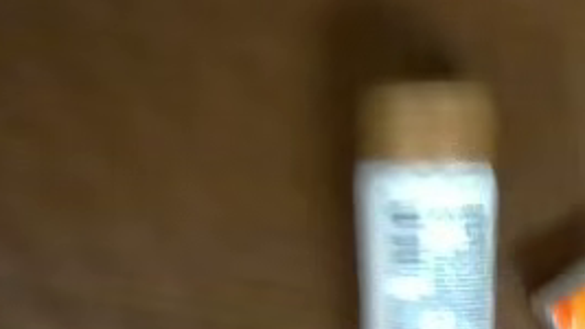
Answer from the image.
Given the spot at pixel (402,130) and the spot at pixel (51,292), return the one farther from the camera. The spot at pixel (51,292)
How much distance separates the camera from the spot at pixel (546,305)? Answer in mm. 257 mm
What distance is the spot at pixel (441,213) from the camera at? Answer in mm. 235 mm
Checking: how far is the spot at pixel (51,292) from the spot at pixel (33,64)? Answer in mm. 89 mm
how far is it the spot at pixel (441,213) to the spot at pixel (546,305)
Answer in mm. 64 mm
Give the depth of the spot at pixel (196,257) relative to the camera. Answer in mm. 296 mm
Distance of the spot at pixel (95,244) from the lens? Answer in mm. 302 mm
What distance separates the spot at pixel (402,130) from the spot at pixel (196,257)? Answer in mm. 106 mm
